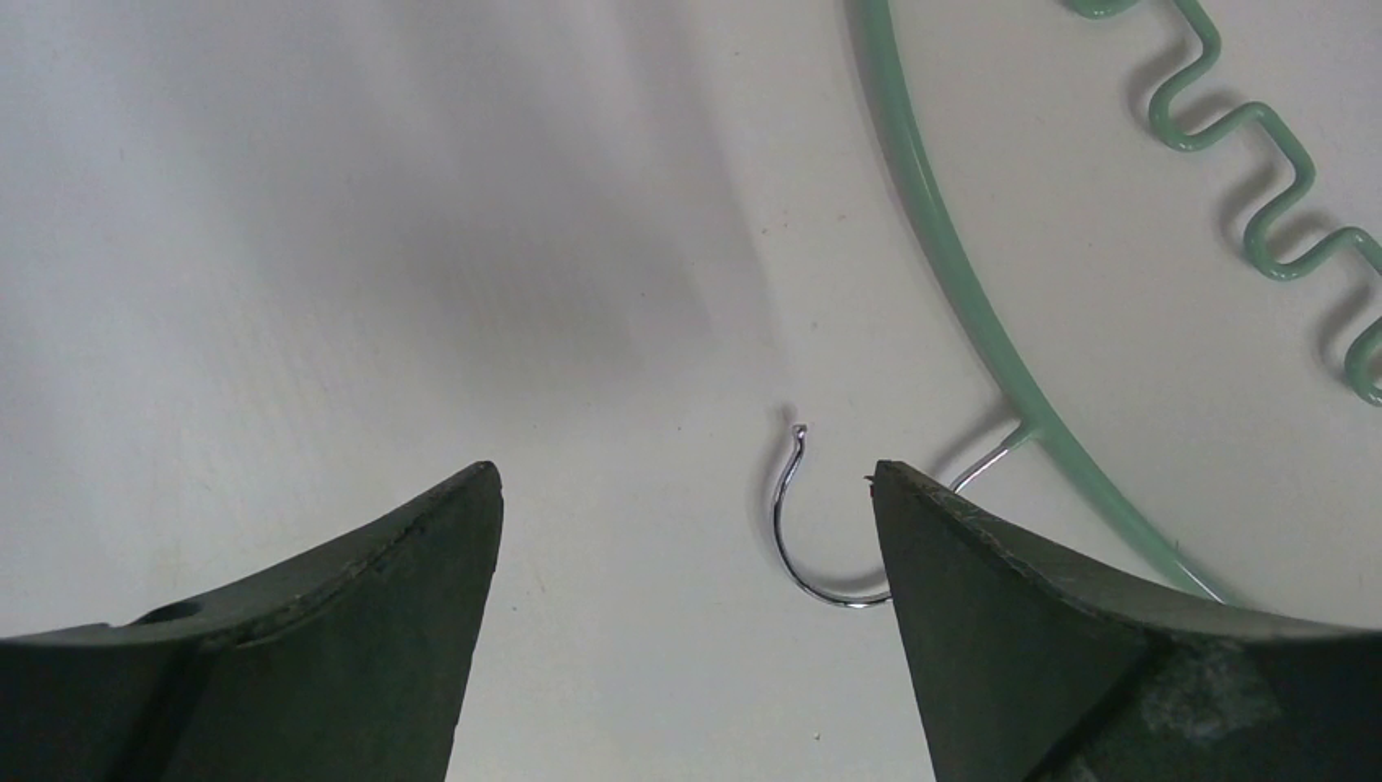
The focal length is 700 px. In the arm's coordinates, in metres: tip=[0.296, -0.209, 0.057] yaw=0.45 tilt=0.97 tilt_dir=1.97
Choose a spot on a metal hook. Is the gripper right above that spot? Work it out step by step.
Metal hook: at (831, 598)
Where the gripper would land: (675, 472)
Gap right in the image ≈ 0.044 m
Gap up in the image ≈ -0.036 m
Image right, in the arm's axes = (cos(yaw), sin(yaw)) = (cos(0.45), sin(0.45)) = (0.900, 0.435)
Image up, in the arm's axes = (-sin(yaw), cos(yaw)) = (-0.435, 0.900)
Move = gap right × image right + gap up × image up = 0.044 × (0.900, 0.435) + (-0.036) × (-0.435, 0.900) = (0.055, -0.013) m
New position = tip + move = (0.296, -0.209) + (0.055, -0.013) = (0.351, -0.222) m
Distance to move = √(0.055² + (-0.013)²) = 0.057 m
Lined up (within 0.02 m)? 0.057 ≥ 0.02, so no
